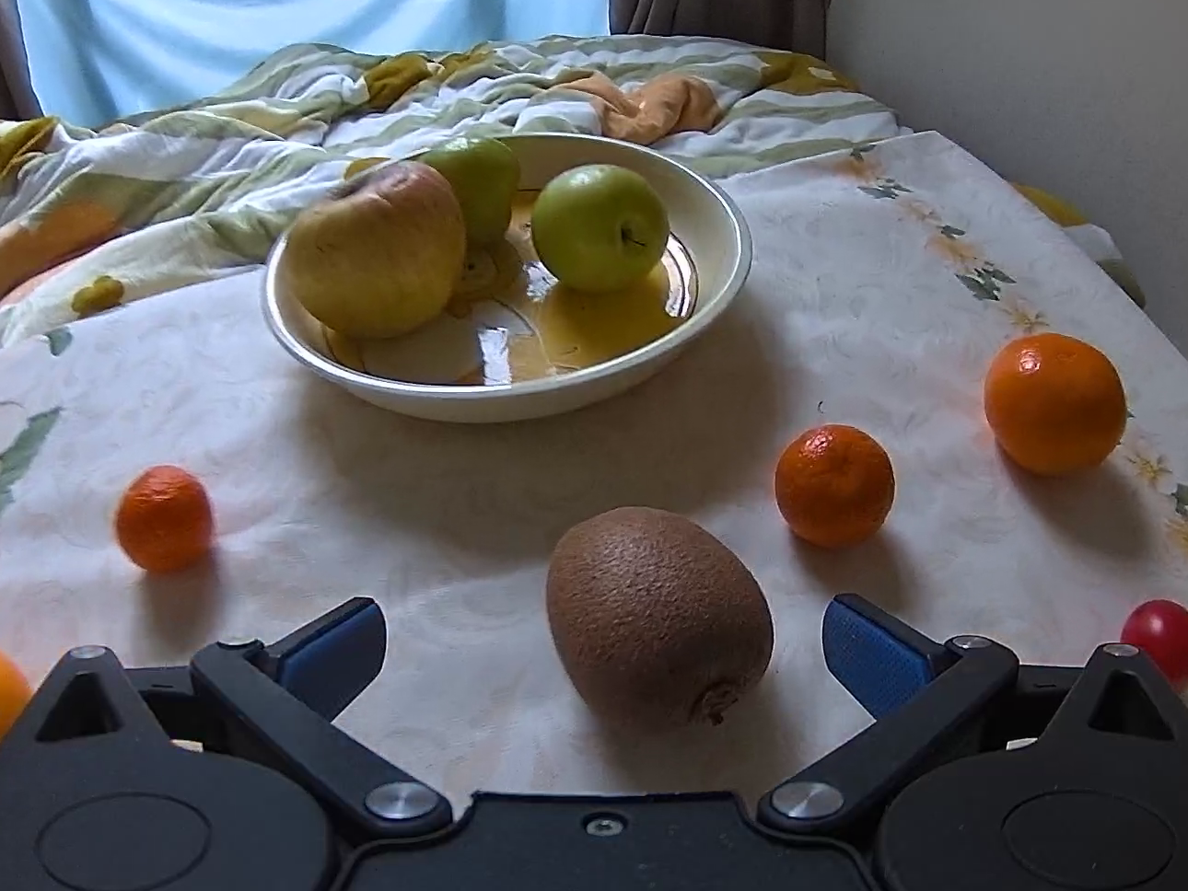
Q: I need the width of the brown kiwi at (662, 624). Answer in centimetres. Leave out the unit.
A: 5.2
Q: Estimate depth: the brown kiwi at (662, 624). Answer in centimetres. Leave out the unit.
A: 14.9
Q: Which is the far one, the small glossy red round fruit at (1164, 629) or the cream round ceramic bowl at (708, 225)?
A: cream round ceramic bowl
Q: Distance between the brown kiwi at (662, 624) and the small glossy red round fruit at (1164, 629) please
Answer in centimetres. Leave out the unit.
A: 16.0
